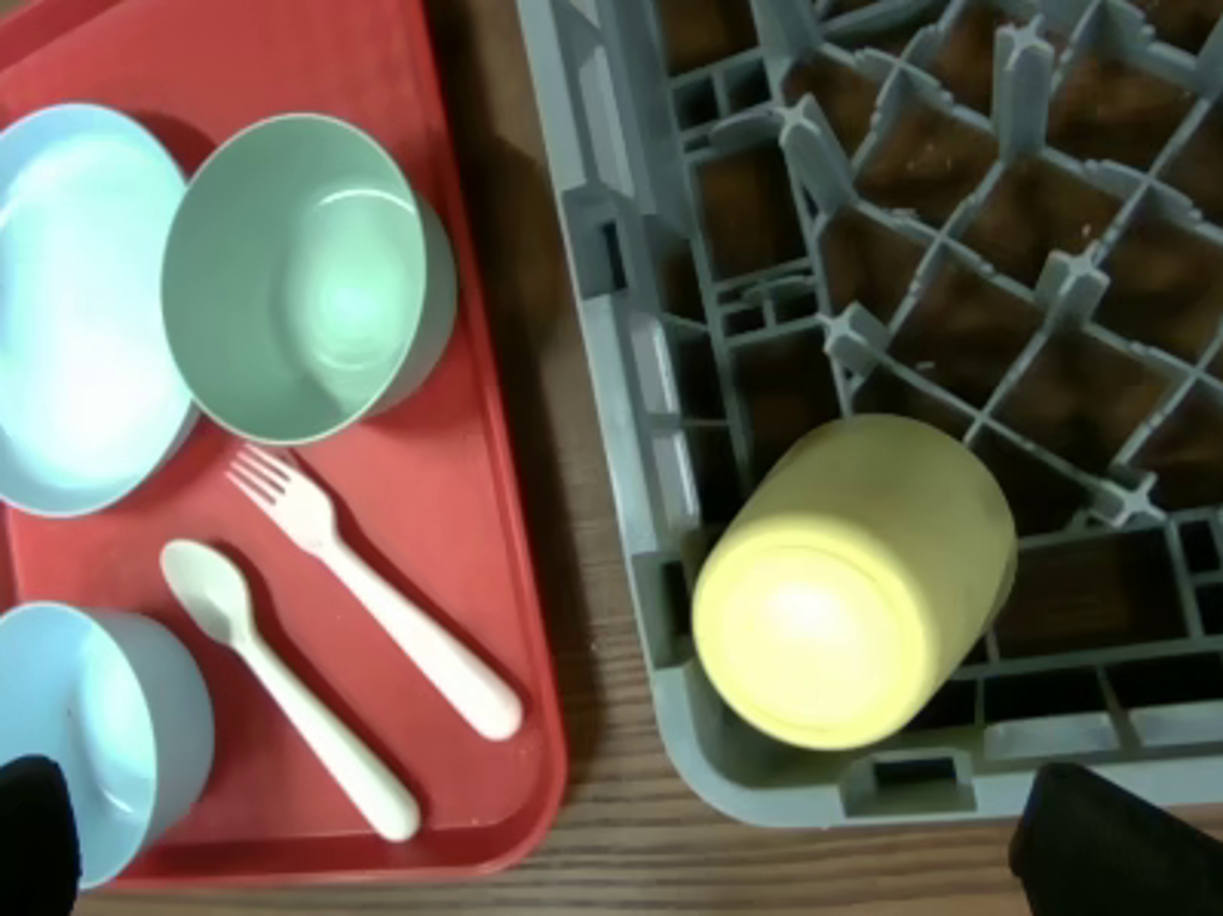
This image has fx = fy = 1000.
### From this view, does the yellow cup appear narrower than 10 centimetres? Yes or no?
Yes

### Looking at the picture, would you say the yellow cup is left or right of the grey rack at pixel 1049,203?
left

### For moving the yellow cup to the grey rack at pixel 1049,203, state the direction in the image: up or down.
up

